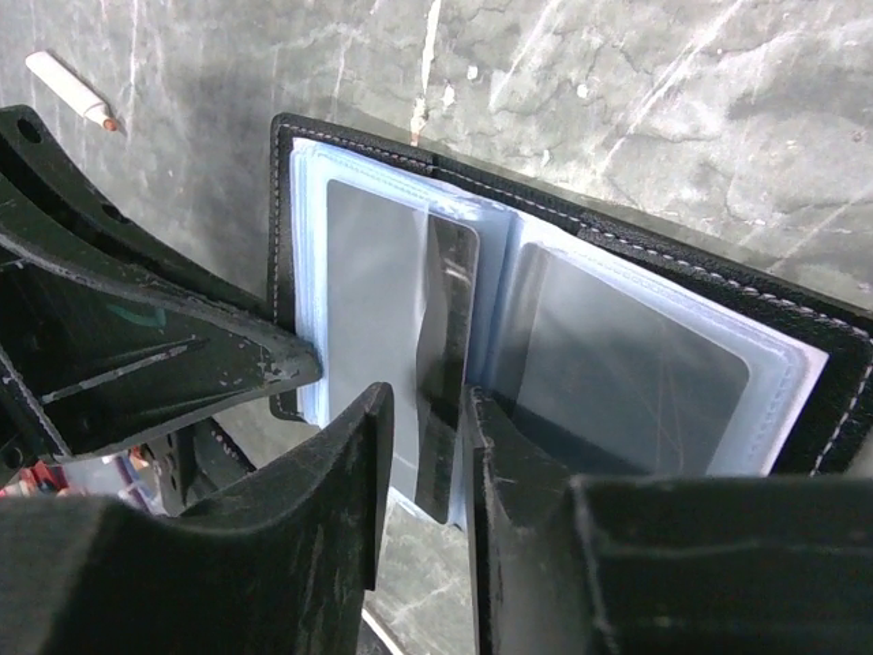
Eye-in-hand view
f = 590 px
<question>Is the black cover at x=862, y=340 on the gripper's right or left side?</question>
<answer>right</answer>
